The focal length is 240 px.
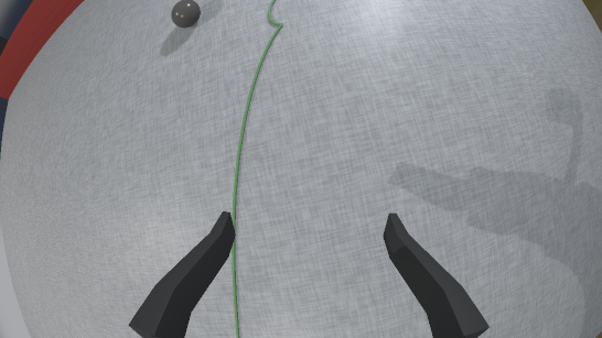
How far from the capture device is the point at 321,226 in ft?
0.708

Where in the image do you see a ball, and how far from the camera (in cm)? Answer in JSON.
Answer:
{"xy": [185, 13], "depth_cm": 23.4}

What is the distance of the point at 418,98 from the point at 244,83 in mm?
178

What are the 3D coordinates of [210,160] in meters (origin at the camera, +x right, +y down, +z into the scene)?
(-0.094, -0.009, 0.241)

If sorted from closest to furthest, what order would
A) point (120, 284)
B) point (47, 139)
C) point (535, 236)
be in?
point (535, 236) → point (120, 284) → point (47, 139)

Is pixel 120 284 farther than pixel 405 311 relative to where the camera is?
Yes

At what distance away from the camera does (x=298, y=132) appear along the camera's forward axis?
227 millimetres

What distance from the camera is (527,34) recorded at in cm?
18.7

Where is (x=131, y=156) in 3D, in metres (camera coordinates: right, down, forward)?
(-0.219, -0.013, 0.263)

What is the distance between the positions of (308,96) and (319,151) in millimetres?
56

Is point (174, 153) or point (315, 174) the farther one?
point (174, 153)

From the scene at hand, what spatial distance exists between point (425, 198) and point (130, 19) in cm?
51.9

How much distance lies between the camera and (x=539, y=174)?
0.177 m

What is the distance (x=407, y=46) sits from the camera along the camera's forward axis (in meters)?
0.216

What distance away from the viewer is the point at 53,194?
0.304 m

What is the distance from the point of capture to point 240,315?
22.1 cm

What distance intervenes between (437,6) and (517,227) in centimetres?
27.0

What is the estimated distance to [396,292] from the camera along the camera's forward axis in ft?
0.648
